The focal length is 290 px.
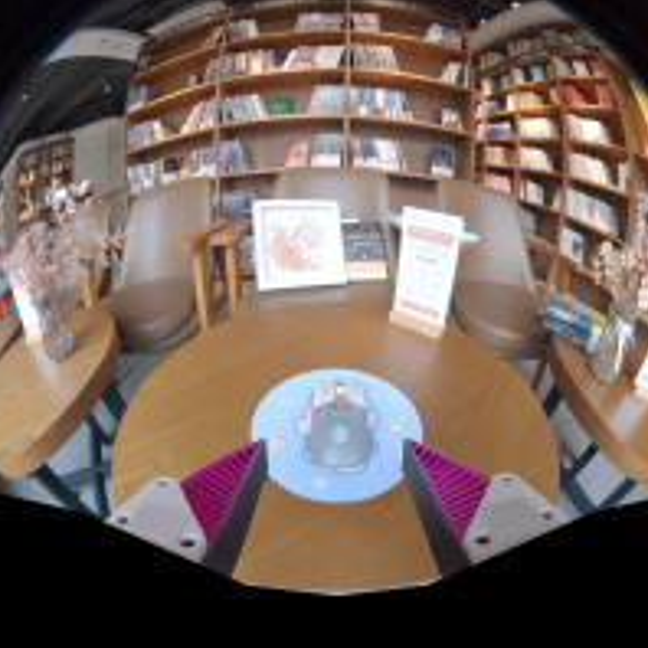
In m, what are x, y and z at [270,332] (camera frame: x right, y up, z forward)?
(-0.096, -0.014, 0.503)

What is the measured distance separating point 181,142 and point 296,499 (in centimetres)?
244.0

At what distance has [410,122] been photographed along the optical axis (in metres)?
1.46

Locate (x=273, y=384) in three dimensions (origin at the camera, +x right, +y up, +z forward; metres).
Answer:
(-0.070, -0.083, 0.385)

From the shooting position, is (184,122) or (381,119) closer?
(381,119)

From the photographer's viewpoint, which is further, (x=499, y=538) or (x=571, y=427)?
(x=571, y=427)

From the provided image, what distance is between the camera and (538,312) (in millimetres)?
542

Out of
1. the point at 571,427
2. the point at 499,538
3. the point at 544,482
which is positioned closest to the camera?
the point at 499,538

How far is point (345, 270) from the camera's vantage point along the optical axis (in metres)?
0.95

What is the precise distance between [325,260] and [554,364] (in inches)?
28.74

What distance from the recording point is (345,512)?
0.746 ft

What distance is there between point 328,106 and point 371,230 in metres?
1.19

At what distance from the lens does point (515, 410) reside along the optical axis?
1.064 feet

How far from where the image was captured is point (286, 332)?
50.3 cm

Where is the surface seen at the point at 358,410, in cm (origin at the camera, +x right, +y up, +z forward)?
(3.6, -9.2, 29.4)

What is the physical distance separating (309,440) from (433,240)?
0.36 m

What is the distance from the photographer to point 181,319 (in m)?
0.80

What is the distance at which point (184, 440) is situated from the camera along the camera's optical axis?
0.29 meters

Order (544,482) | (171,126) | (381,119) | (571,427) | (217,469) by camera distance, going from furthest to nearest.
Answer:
1. (171,126)
2. (381,119)
3. (571,427)
4. (544,482)
5. (217,469)

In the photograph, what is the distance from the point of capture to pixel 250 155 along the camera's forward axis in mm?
1823

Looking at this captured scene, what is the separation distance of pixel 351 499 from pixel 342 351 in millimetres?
248

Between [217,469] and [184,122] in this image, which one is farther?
[184,122]

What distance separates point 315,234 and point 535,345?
774 mm
